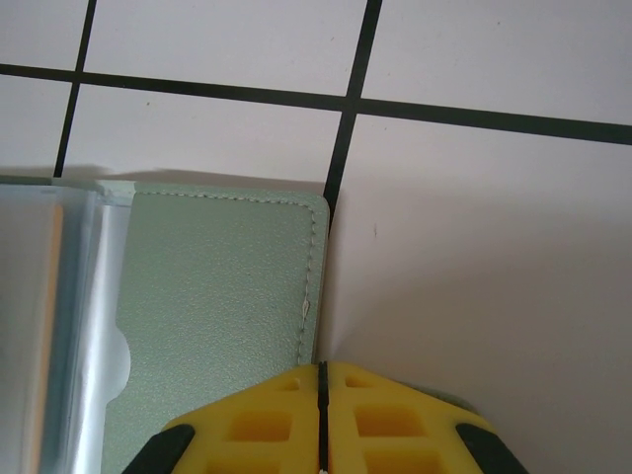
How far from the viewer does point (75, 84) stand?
0.13m

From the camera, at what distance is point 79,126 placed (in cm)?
13.1

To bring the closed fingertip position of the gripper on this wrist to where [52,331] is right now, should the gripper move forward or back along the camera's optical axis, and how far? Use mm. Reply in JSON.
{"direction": "forward", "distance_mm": 21}

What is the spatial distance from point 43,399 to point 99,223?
54mm

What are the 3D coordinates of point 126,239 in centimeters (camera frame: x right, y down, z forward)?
(-5.4, 0.0, 11.0)

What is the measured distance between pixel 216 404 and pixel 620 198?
88 millimetres

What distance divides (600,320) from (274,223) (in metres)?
0.07

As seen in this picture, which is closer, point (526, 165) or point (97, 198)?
point (526, 165)

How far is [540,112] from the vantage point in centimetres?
8.3

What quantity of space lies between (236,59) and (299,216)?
51mm

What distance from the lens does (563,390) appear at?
7.9 centimetres

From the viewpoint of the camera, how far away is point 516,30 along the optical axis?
0.09 meters

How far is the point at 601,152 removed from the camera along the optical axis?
0.08 metres

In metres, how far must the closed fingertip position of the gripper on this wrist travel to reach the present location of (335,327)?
0.01

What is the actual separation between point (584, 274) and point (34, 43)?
7.34 inches

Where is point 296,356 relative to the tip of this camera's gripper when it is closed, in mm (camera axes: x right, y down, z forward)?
(-7, -7, 1)

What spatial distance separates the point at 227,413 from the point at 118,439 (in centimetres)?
6.1

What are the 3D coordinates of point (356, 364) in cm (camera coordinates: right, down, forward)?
(1.0, 3.0, 9.4)

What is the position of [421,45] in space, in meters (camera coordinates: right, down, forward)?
(0.025, -0.046, 0.092)

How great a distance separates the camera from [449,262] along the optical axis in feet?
0.29

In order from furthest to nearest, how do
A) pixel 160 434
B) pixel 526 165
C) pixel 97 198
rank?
pixel 97 198 → pixel 526 165 → pixel 160 434

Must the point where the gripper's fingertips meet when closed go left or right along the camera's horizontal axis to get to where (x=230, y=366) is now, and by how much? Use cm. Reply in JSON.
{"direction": "left", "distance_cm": 2.3}

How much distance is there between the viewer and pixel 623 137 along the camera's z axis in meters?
0.08

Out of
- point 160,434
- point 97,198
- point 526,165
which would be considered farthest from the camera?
point 97,198

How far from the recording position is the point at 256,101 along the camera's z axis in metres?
0.11

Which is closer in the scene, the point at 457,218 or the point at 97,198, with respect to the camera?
the point at 457,218

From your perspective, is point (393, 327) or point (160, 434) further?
point (393, 327)
